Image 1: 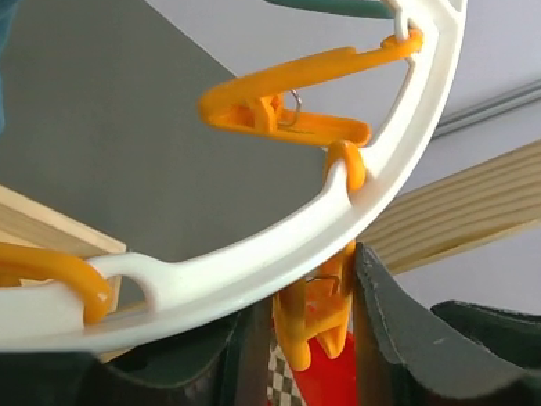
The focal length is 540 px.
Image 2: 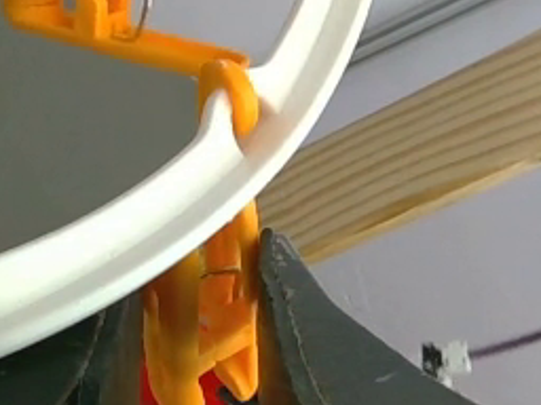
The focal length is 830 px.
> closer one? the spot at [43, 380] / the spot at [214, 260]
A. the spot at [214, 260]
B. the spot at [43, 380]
B
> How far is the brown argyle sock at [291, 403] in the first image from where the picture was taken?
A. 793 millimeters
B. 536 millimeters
A
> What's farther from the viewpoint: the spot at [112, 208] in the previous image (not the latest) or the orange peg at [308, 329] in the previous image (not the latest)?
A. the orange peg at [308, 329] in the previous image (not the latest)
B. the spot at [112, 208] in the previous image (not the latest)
B
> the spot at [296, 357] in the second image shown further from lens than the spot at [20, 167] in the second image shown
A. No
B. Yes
A
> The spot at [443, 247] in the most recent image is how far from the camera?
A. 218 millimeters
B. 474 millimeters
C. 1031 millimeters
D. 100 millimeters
C
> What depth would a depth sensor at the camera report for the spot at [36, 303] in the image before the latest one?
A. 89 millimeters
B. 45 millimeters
A
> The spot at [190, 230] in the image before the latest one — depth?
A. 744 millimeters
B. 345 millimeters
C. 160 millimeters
A
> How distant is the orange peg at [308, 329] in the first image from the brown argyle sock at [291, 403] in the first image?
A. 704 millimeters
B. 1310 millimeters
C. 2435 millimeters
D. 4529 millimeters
A
